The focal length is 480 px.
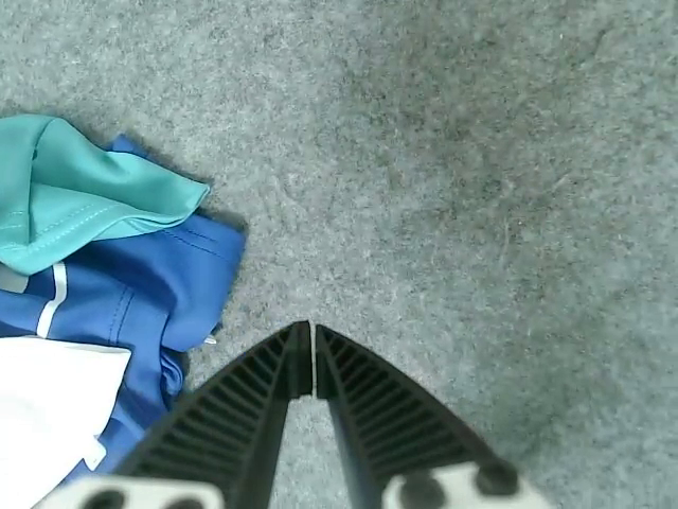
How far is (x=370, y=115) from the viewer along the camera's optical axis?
0.253m

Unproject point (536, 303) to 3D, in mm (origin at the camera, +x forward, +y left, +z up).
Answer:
(250, -104, -25)

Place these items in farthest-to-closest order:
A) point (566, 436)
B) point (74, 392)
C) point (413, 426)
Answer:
point (566, 436) → point (74, 392) → point (413, 426)

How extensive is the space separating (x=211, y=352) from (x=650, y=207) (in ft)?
0.805

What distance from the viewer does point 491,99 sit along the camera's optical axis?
244 millimetres

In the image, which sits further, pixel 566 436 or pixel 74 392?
pixel 566 436

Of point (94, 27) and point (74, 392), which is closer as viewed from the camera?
point (74, 392)

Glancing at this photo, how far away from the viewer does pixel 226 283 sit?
25.2 centimetres

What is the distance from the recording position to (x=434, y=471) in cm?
7.8

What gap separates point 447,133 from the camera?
24.8 centimetres

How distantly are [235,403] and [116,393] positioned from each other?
17.1cm

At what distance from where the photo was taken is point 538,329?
251 millimetres

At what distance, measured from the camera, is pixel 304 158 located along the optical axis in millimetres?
260

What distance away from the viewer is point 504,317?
253 mm

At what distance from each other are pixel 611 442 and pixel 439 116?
0.632 ft

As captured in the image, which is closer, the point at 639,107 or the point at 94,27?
the point at 639,107

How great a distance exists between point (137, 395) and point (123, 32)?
19.9 centimetres

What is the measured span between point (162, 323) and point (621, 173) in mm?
241

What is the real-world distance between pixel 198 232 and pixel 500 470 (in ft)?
0.698

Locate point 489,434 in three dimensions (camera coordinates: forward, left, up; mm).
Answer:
(259, -83, -97)

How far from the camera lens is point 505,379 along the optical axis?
255 millimetres

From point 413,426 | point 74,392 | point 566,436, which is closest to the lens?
point 413,426

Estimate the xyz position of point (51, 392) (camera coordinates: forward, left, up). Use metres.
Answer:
(0.228, 0.136, -0.065)
